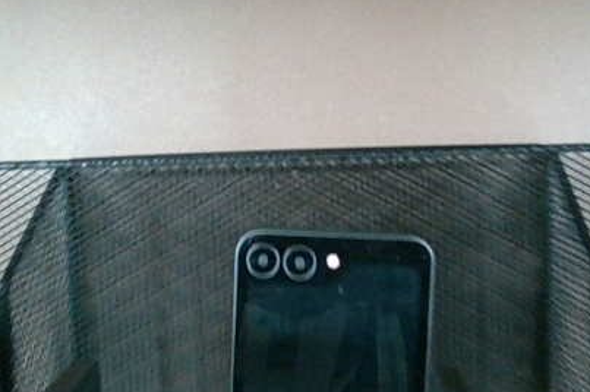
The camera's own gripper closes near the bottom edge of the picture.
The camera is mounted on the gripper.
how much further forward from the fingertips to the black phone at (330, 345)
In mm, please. 40
